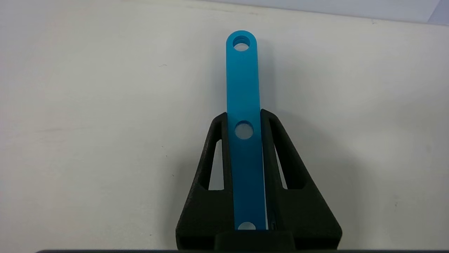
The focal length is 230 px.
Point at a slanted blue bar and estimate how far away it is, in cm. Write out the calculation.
Position in the image: (242, 69)
Edges: (239, 30), (249, 221)
Apparent span = √((249 - 239)² + (221 - 30)²) = 191 px
Physical span ≈ 10.6 cm
Depth = focal length · physical span / apparent span = 230 · 10.6 / 191 = 12.8 cm
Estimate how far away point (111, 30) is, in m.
0.16
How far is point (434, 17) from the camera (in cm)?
14.0
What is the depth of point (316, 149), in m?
0.13
